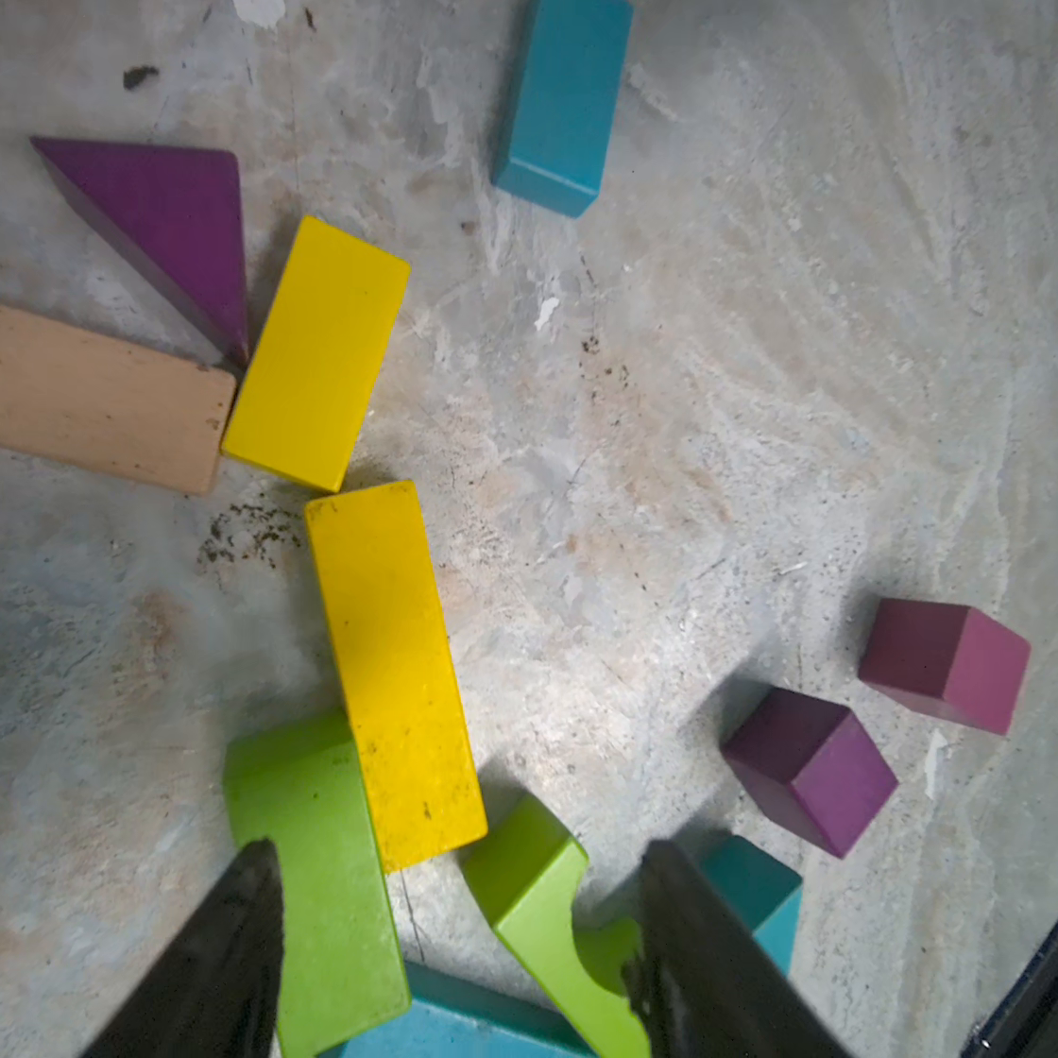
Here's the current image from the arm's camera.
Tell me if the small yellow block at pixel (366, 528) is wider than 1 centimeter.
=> yes
